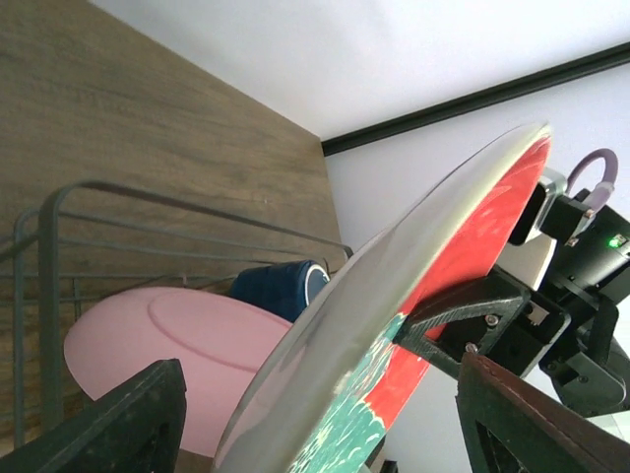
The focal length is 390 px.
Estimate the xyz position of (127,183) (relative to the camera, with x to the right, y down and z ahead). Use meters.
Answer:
(-0.170, -0.050, 0.339)

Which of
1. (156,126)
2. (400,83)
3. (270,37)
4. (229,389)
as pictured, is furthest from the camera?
(400,83)

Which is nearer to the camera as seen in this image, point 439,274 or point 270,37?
point 439,274

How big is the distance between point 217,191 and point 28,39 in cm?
22.0

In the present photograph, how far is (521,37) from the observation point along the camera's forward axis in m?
0.581

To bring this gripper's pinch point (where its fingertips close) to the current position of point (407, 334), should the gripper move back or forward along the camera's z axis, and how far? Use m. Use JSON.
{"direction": "forward", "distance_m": 0.092}

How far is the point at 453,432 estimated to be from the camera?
0.815 metres

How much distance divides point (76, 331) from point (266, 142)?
0.445 metres

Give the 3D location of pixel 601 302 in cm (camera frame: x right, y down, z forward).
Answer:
(20.7, 4.6, 27.9)

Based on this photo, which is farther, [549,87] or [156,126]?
[549,87]

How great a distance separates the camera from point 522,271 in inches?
9.30

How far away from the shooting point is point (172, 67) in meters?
0.432

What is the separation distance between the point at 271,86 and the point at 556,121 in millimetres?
552

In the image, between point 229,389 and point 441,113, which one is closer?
point 229,389

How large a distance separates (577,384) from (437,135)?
62.3cm

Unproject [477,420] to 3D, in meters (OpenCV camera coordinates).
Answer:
(0.035, 0.039, 0.083)

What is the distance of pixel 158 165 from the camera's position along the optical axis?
14.98 inches

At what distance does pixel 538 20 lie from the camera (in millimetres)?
542

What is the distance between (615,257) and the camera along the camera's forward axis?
26.3 centimetres

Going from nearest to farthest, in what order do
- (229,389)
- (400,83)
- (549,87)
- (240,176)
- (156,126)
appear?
1. (229,389)
2. (156,126)
3. (240,176)
4. (400,83)
5. (549,87)

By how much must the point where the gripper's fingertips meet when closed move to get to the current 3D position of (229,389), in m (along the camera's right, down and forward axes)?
(-0.045, 0.040, 0.096)

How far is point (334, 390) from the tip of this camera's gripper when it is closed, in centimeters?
3.0

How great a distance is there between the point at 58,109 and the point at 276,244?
1.062 ft

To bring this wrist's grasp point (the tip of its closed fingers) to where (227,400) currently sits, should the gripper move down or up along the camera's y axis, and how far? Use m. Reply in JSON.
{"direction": "down", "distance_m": 0.043}

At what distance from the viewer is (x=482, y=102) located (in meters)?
0.768

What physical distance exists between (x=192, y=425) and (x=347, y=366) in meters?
0.140

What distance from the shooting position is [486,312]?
0.206 metres
